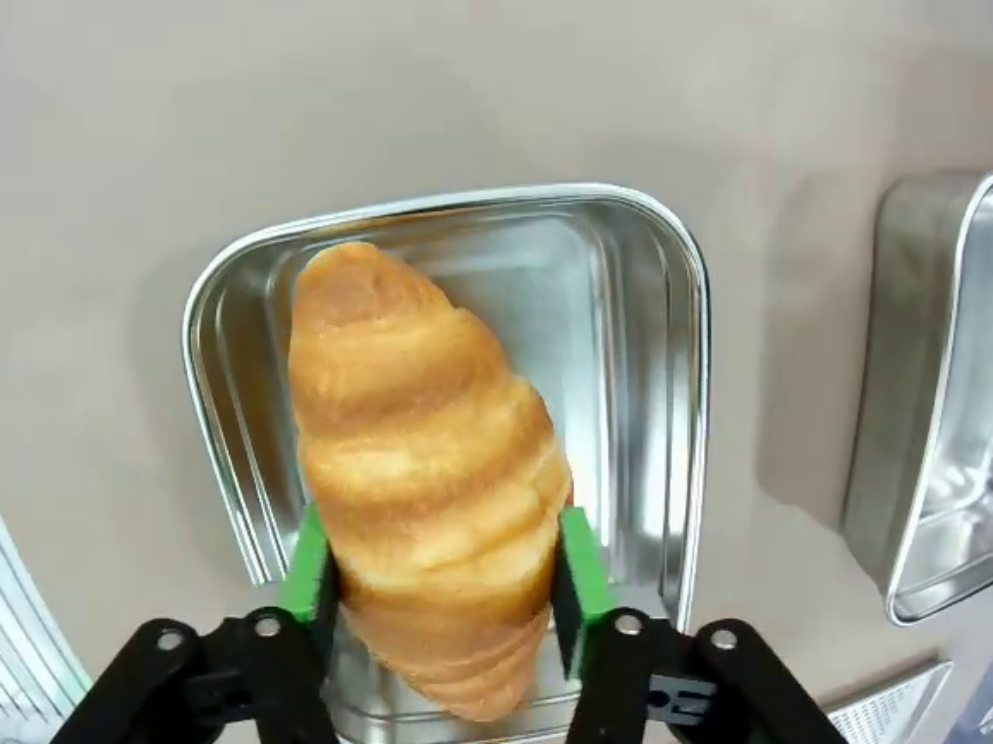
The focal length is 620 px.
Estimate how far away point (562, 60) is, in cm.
17.2
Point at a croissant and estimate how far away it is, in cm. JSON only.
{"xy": [418, 456], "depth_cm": 11.2}
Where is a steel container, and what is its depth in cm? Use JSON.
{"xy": [650, 372], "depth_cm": 18.1}
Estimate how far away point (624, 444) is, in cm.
20.2
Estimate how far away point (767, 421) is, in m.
0.216
